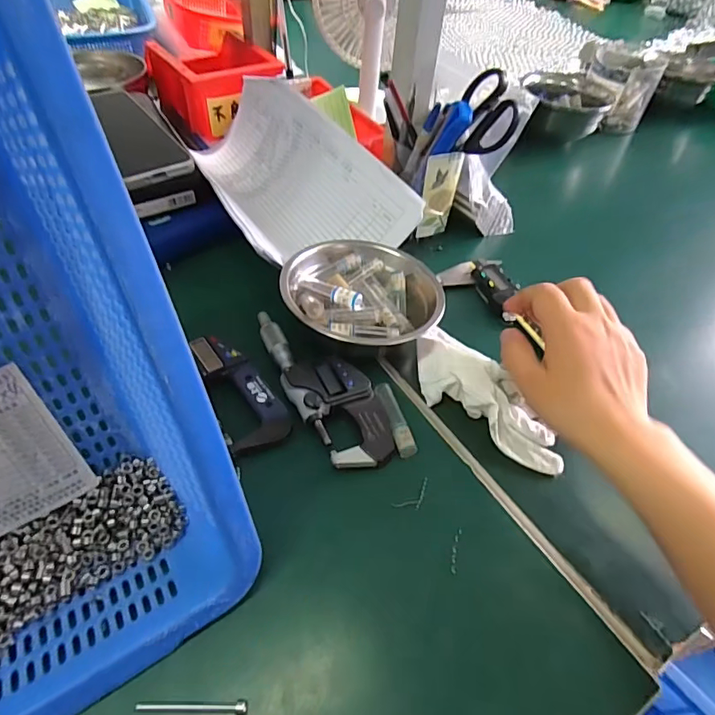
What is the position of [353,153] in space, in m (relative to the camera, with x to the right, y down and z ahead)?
(-0.004, -0.207, 0.496)

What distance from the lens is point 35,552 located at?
0.916 feet

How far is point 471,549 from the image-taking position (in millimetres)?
303

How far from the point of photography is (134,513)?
29.4 centimetres

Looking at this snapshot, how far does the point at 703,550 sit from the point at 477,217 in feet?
1.184

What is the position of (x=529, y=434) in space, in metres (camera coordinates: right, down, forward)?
(0.123, 0.055, 0.351)

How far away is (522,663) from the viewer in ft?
0.881

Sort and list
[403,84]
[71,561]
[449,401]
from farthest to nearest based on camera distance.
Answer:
[403,84]
[449,401]
[71,561]

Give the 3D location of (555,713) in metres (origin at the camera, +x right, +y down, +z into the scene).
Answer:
(0.103, 0.186, 0.256)

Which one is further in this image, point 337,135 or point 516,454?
point 337,135

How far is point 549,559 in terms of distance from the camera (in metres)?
0.303

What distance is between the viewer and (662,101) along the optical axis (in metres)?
0.798

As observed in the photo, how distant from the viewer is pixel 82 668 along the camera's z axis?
0.795 ft

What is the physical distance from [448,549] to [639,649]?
0.115 meters

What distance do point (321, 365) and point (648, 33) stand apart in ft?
4.771

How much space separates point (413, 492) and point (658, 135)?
0.839m

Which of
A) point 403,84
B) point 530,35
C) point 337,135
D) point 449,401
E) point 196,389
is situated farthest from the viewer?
point 530,35

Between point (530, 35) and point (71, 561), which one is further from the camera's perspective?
point (530, 35)

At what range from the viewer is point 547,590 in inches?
11.40

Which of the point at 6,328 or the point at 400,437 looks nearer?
the point at 6,328

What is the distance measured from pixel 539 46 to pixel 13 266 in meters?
1.074

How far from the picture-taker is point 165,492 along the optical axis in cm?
30.2

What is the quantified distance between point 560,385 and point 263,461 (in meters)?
0.200
